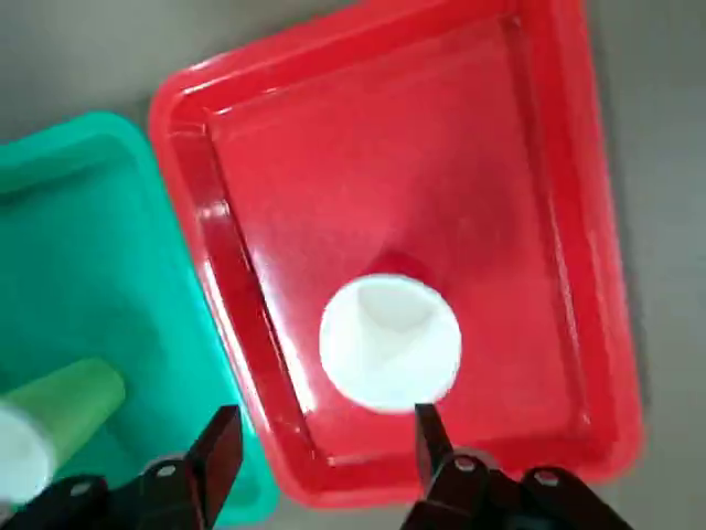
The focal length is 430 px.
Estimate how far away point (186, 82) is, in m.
0.267
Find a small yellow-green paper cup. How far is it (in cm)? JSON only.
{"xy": [82, 409], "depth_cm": 31.9}
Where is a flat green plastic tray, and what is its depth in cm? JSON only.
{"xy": [67, 277], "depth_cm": 35.7}
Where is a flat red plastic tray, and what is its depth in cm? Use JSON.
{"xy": [387, 144], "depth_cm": 28.8}
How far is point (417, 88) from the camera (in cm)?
27.6
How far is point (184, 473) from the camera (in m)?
0.103
